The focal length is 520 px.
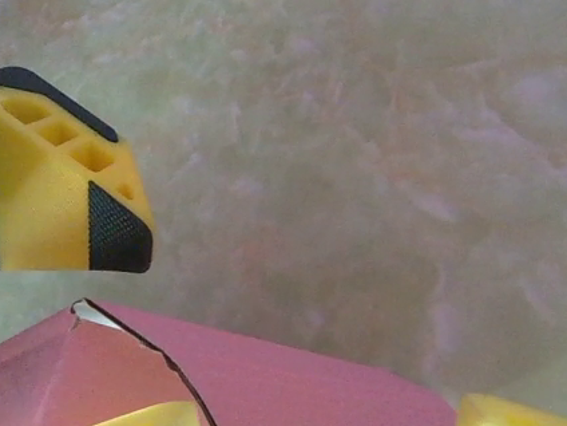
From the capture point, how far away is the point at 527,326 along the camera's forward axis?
0.575 feet

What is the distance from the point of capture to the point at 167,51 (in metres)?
0.335

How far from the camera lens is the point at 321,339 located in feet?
0.722

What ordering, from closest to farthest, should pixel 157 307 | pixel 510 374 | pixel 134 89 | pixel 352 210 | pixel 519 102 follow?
1. pixel 510 374
2. pixel 519 102
3. pixel 352 210
4. pixel 157 307
5. pixel 134 89

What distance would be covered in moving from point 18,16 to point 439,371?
0.472 metres

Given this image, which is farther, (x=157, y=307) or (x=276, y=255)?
(x=157, y=307)

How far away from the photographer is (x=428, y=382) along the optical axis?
0.190m

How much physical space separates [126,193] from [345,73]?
14.1cm

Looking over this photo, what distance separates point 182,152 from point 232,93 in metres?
0.044

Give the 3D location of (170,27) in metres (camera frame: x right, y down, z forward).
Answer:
(-0.073, -0.119, 0.341)

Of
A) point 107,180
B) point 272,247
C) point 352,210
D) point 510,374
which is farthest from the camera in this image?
point 272,247

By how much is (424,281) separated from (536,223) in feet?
0.154

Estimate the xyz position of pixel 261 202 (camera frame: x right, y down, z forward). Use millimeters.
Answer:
(-11, -5, 259)

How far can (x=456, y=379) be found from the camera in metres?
0.184

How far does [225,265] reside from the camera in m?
0.261

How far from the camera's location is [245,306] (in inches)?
9.75

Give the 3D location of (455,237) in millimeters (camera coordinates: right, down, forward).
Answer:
(67, 10, 198)

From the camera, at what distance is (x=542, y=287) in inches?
6.92

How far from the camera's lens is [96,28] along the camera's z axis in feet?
1.289

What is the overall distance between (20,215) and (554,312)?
6.79 inches

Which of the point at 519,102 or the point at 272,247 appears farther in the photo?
the point at 272,247

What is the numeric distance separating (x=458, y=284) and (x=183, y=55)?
0.221 meters

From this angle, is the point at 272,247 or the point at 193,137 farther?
the point at 193,137
